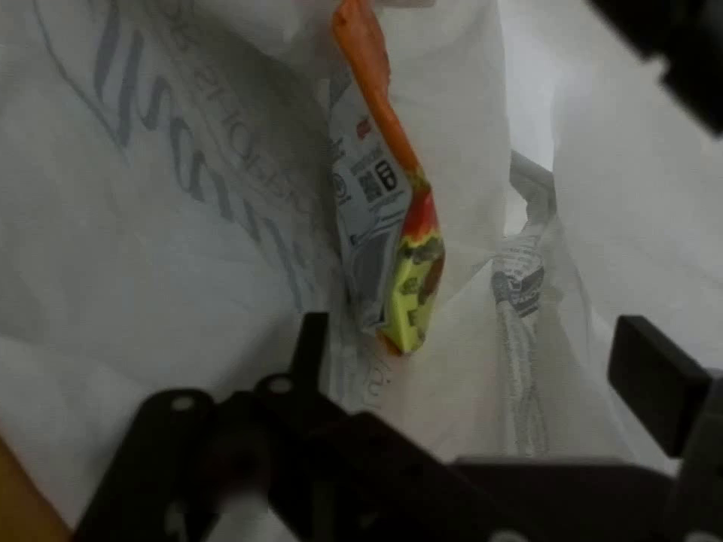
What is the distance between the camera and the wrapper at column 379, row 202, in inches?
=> ~7.4 in
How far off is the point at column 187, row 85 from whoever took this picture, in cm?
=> ~18.1 cm
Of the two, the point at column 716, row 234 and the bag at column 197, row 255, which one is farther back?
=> The point at column 716, row 234
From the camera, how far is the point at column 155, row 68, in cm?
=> ~16.7 cm
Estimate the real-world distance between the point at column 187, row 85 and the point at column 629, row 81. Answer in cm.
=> ~20.6 cm
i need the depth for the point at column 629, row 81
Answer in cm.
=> ~26.5 cm
